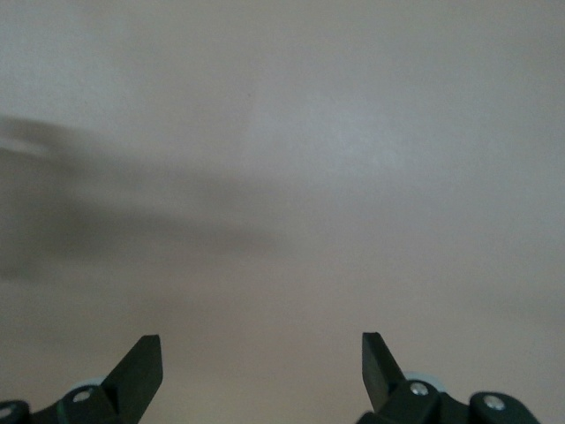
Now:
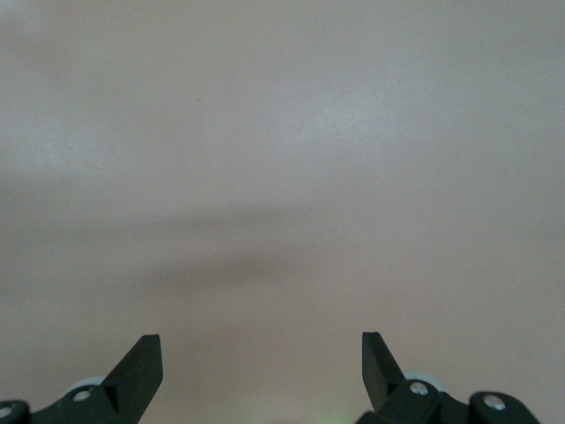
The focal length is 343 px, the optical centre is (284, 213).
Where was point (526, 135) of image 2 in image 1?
out of view
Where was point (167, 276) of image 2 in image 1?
[152, 277]
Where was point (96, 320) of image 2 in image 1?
[56, 302]
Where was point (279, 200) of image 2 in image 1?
[304, 233]
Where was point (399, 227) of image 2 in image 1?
[423, 300]
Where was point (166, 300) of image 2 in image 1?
[143, 303]
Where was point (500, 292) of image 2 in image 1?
hidden
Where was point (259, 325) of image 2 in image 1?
[238, 359]
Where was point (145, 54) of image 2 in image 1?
[205, 23]
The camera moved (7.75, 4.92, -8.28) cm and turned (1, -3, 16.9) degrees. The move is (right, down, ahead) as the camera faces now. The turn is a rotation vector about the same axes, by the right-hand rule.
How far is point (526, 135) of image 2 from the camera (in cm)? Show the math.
In image 1: out of view, so can't triangulate
Depth by eye: about 59.0 cm
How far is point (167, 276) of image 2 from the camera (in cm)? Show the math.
In image 1: (152, 277)
Lens distortion: small
Corrected for the turn = (152, 277) rotated by (-1, 3, -16.9) degrees = (196, 315)
Disparity in y = 315 - 276 = 39 px
Pixels from centre = 315 - 213 = 102 px
Depth = (focal length * move down - pixels from centre * move ahead) / disparity = (343 * 4.92 - 102 * (-8.28)) / 39 = (1687.56 - (-844.56)) / 39 = 2532.12 / 39 = 64.9 cm
